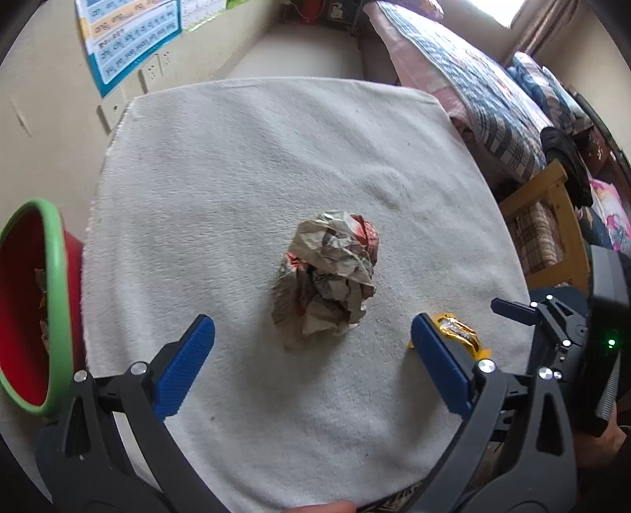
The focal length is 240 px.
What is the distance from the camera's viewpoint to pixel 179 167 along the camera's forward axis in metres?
0.210

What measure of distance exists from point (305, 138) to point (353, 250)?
0.548 feet

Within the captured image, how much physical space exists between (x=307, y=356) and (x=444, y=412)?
15.3cm

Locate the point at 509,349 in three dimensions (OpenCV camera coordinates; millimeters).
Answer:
(243, 126, 209)

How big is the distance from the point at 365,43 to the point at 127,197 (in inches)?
70.56

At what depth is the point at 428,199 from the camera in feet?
0.851

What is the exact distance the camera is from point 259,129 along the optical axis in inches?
9.69

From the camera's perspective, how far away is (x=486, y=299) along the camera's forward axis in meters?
0.227

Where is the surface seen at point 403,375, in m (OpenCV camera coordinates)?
(0.078, 0.110, 0.181)

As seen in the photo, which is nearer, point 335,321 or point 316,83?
point 335,321

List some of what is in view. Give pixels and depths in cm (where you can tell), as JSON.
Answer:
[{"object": "towel-covered tabletop", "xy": [245, 166], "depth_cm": 22.6}, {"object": "crumpled paper ball", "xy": [327, 276]}]

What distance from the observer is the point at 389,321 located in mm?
197

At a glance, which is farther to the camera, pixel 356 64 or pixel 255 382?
pixel 356 64

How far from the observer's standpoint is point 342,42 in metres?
1.376

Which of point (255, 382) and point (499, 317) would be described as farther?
point (499, 317)

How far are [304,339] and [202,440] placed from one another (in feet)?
0.400

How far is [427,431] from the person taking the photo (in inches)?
6.37

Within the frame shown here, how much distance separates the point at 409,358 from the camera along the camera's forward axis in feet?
0.615
